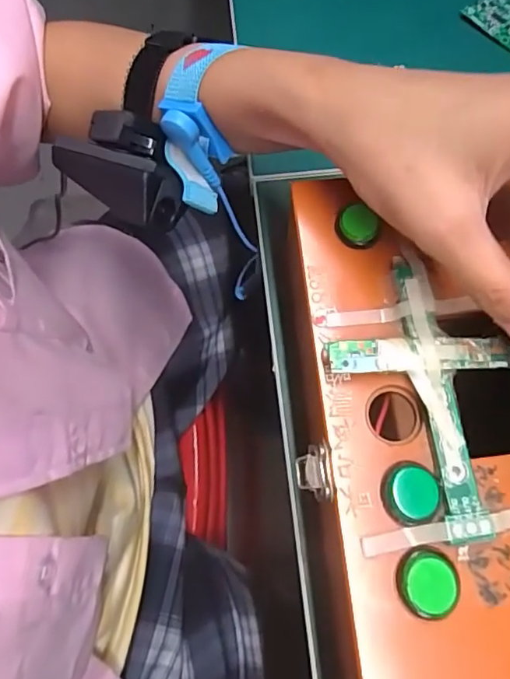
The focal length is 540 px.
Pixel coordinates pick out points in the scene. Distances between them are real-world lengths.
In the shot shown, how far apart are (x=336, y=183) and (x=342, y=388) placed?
81 millimetres

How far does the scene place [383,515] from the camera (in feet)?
0.59

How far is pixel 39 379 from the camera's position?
0.848ft

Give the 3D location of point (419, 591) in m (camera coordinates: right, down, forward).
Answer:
(0.048, 0.069, 0.171)

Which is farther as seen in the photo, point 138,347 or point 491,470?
point 138,347

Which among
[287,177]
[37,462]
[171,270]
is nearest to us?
[37,462]

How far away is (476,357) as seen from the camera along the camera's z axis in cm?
18.5

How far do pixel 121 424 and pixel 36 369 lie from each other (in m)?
0.07

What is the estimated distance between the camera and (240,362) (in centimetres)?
83.8

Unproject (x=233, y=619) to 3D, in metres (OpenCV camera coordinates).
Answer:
(-0.014, 0.206, 0.471)

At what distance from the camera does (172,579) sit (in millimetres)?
424

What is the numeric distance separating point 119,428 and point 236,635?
23.4 centimetres

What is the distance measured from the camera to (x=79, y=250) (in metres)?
0.45

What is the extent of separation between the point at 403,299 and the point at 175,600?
316 mm

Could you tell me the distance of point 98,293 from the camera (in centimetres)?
43.7

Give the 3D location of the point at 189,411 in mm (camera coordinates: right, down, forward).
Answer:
(-60, 60, 546)

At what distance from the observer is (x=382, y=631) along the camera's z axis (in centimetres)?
17.5

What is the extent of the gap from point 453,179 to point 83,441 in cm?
21.4

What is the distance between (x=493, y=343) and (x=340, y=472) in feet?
0.22

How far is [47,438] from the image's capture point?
256 millimetres

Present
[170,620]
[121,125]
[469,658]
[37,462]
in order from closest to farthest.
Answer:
[469,658] < [121,125] < [37,462] < [170,620]

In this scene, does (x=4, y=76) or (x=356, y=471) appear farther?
(x=4, y=76)

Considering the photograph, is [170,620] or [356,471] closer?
[356,471]
